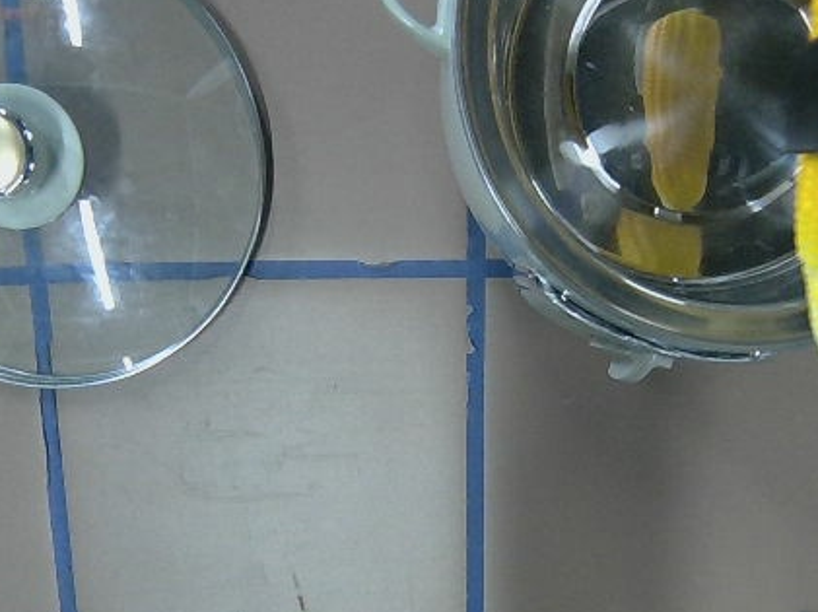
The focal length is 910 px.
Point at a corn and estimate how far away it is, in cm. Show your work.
Pixel: (679, 65)
Edge pixels: (680, 10), (680, 210)
Size in pixels = 210 - 10 = 200 px
True size ~ 9.3 cm
Distance = focal length * true size / size in pixels = 910 * 9.3 / 200 = 42.3 cm
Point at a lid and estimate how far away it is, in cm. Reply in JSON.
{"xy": [43, 160], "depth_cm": 43.6}
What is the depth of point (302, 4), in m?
0.465
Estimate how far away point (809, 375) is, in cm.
50.1
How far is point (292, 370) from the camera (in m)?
0.503
